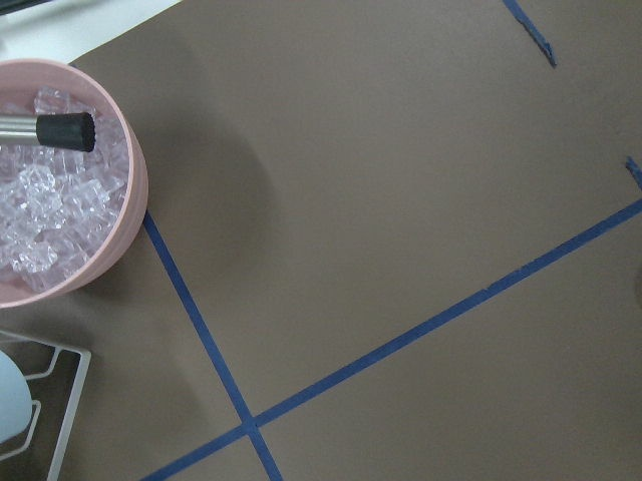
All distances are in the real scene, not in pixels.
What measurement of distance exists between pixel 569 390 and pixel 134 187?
37.3 centimetres

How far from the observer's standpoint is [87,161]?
1.168 feet

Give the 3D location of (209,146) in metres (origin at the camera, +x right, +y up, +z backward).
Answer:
(-0.094, 0.081, -0.391)

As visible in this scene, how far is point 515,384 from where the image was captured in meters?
0.384

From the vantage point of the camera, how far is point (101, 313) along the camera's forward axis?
0.383m

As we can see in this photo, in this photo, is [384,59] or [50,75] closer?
[50,75]

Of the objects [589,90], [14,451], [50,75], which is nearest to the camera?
[50,75]

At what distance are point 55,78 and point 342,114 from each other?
0.707 ft

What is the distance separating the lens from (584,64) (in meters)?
0.400

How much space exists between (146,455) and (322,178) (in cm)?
26.8

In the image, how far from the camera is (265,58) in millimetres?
396

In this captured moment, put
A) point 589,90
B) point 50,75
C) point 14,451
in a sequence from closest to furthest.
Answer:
1. point 50,75
2. point 14,451
3. point 589,90

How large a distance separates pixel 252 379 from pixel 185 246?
0.403ft

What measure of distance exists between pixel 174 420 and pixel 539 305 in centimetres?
31.5

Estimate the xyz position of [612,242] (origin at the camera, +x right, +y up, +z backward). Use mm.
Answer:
(245, 1, -391)

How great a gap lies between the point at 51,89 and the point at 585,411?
0.483m

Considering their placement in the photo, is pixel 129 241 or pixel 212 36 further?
pixel 212 36

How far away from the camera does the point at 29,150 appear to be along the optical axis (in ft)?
1.168

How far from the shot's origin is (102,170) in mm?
355

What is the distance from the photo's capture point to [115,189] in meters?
0.355

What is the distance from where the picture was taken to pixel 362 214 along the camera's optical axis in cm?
39.0

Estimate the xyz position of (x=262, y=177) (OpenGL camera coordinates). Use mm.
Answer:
(-50, 55, -390)
